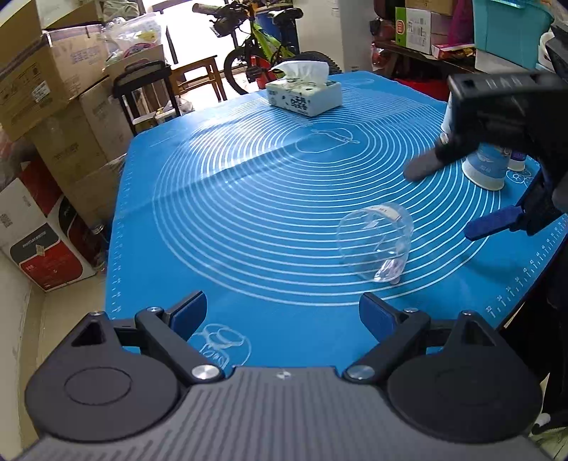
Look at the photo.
Query: What distance separates the tissue box at pixel [304, 94] from the camera in inches?
Result: It's about 16.8 in away.
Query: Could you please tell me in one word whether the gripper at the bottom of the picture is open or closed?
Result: Open
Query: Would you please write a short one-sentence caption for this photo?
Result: A clear plastic cup tilts above a blue table covering with white rings, with black grippers nearby.
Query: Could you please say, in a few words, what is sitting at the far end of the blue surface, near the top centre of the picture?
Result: A box of tissues
Query: How far is the spot at pixel [164, 137] to the tissue box at pixel [304, 94] in inches?
Result: Just about 12.1 in.
